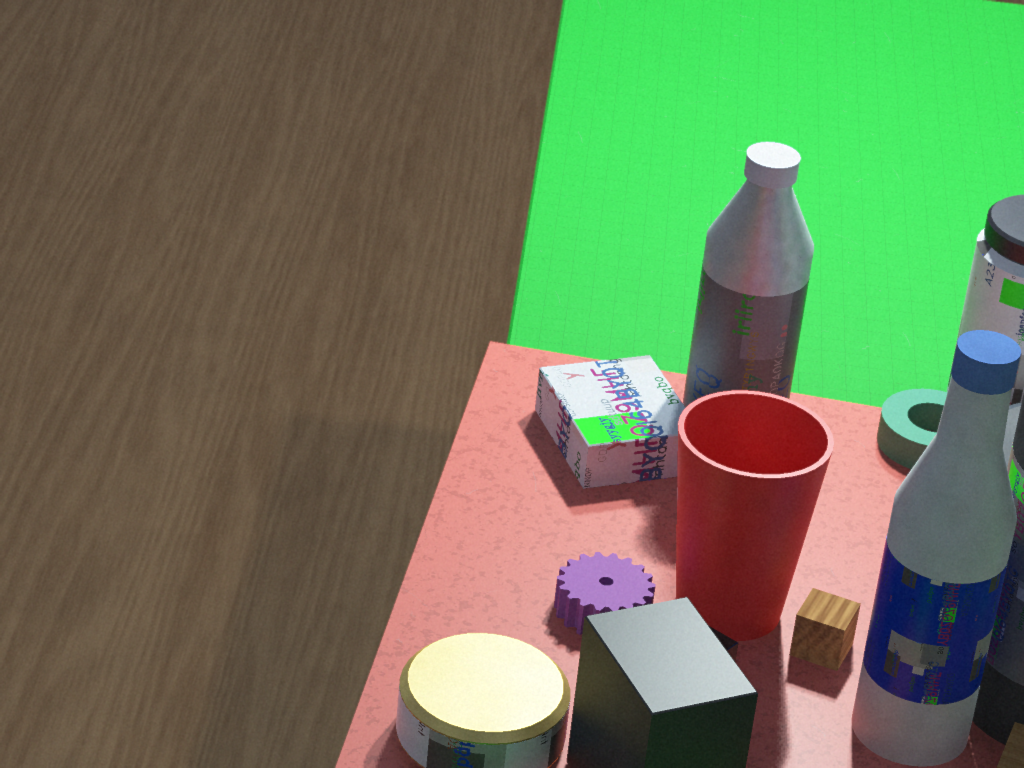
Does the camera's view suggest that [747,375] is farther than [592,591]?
Yes

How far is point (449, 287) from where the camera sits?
10.760 ft

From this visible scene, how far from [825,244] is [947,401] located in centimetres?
54.4

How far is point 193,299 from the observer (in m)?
3.209

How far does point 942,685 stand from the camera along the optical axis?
4.612 feet

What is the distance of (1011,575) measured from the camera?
55.59 inches

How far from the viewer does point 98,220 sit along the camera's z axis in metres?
3.339

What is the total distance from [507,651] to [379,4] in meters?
2.564

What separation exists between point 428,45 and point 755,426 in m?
2.357

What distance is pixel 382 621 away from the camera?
2741 mm

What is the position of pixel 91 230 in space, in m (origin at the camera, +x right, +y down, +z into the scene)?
(-0.490, -0.179, 3.318)

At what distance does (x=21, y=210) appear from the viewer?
3.343m

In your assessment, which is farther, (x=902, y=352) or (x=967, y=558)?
(x=902, y=352)

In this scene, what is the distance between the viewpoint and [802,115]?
2039 mm

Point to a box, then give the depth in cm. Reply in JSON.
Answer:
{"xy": [612, 419], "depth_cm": 162.2}

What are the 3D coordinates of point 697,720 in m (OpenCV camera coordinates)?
(0.086, 0.156, 1.318)

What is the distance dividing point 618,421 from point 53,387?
4.974ft

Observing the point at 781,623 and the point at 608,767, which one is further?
the point at 781,623
